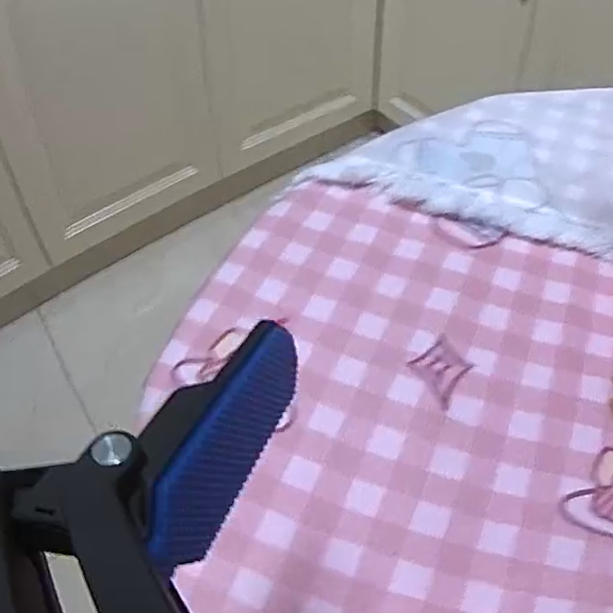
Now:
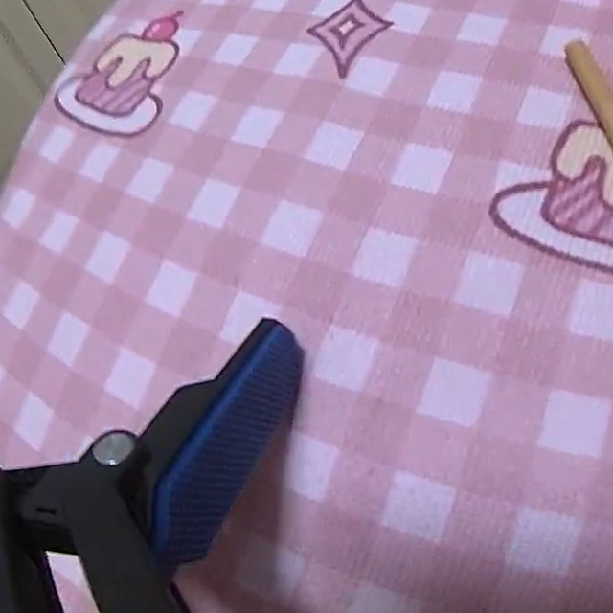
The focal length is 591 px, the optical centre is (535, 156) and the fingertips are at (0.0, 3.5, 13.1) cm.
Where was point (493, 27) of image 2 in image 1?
[544, 374]
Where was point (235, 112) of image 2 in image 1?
[364, 427]
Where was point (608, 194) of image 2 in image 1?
out of view
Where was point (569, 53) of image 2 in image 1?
out of view
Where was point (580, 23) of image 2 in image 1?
[603, 372]
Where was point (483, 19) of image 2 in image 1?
[536, 367]
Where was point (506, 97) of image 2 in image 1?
[560, 429]
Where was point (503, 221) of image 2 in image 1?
[569, 515]
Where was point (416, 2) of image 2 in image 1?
[486, 347]
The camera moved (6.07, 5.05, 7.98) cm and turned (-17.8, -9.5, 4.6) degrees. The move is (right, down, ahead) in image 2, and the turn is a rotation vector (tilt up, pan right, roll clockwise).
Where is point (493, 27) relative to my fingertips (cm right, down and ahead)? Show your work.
In image 1: (544, 374)
Lens distortion: small
Without the rotation = (544, 374) rotated by (17.8, 9.5, -4.6) degrees = (650, 178)
Shift in x = 650 − 493 = 157 px
Pixels from centre = 650 − 535 = 115 px
Depth = (focal length × move right − pixels from centre × move ahead) / shift = (591 × 6.07 − 115 × 7.98) / 157 = (3587.37 − 917.7) / 157 = 2669.67 / 157 = 17.0 cm
Right of the camera = (x − centre x) × depth / focal length = (493 − 535) × 17.0 / 591 = -1.2 cm
Down from the camera = (y − centre y) × depth / focal length = (27 − 156) × 17.0 / 591 = -3.7 cm
From the fingertips = (right, down, depth) − fingertips = (-1.2, -3.7, 17.0) − (0.0, 3.5, 13.1) = (-1.2, -7.2, 3.9) cm
Would the fingertips close on that exact spot? no
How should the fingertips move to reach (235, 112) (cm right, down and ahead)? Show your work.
In image 1: (364, 427)
Lens distortion: large, but it mostly cancels out here
Without the rotation = (364, 427) rotated by (17.8, 9.5, -4.6) degrees = (489, 230)
Shift in x = 489 − 235 = 254 px
Pixels from centre = 489 − 535 = -46 px
Depth = (focal length × move right − pixels from centre × move ahead) / shift = (591 × 6.07 − (-46) × 7.98) / 254 = (3587.37 − (-367.08)) / 254 = 3954.45 / 254 = 15.6 cm
Right of the camera ≈ -8.8 cm
Down from the camera ≈ -1.3 cm
From the fingertips = (right, down, depth) − fingertips = (-8.8, -1.3, 15.6) − (0.0, 3.5, 13.1) = (-8.8, -4.8, 2.5) cm
Would the fingertips close on that exact spot? no
